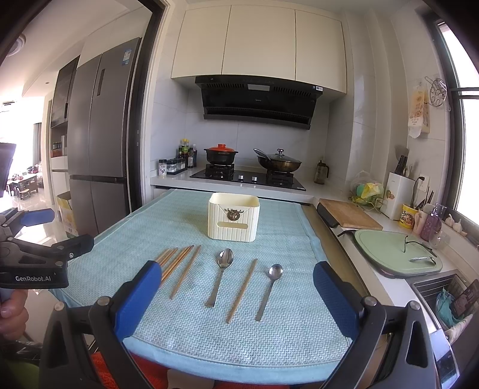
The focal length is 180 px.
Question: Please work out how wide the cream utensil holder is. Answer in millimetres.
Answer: 157 mm

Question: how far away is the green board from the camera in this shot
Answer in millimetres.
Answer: 444 mm

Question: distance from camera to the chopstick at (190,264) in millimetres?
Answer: 462 mm

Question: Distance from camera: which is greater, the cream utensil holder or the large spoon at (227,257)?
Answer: the cream utensil holder

